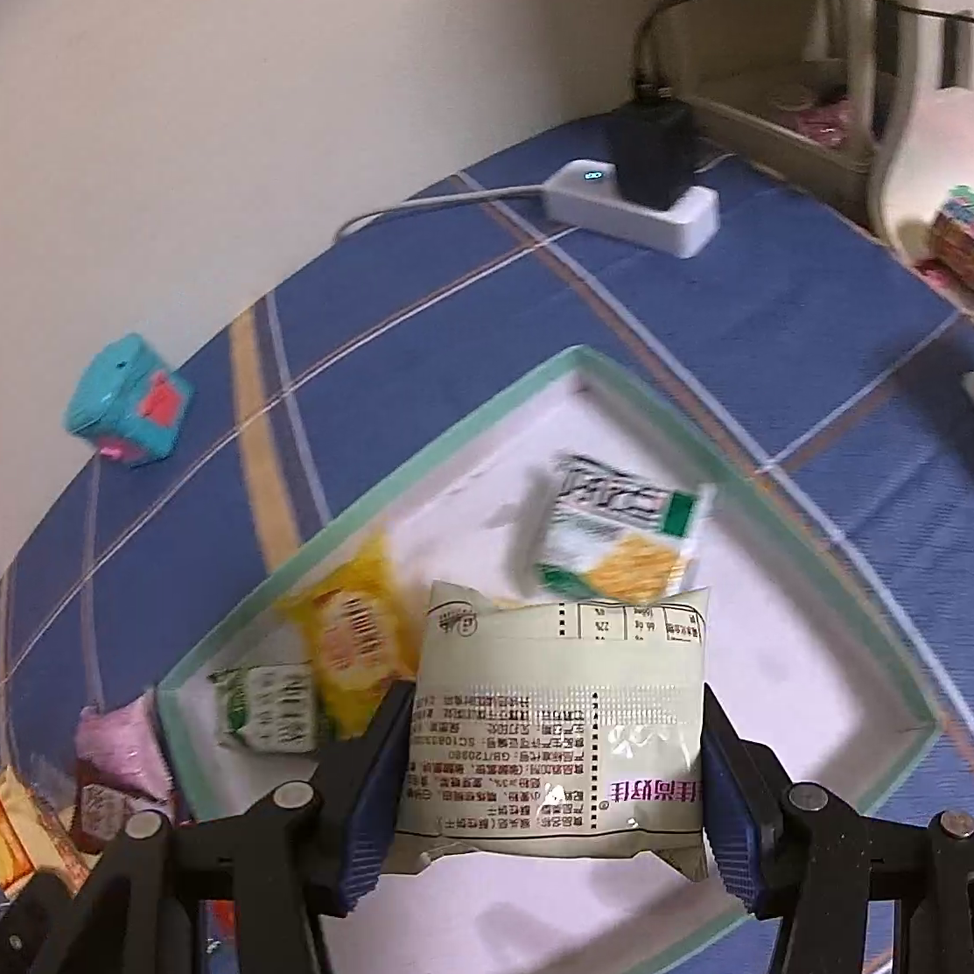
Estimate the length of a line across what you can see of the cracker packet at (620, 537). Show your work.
True size ≈ 6.0 cm
Opposite edges: (540, 518), (694, 556)
Apparent size = √((694 − 540)² + (556 − 518)²) = 159 px
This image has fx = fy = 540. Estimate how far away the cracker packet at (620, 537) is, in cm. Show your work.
Distance from the camera = focal length × true size ÷ apparent size = 540 × 6.0 ÷ 159 = 20.4 cm
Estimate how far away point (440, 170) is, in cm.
38.1
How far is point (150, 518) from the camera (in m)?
0.318
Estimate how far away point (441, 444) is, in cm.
23.9
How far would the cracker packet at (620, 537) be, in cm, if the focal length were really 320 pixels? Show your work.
Distance from the camera = focal length × true size ÷ apparent size = 320 × 6.0 ÷ 159 = 12.1 cm
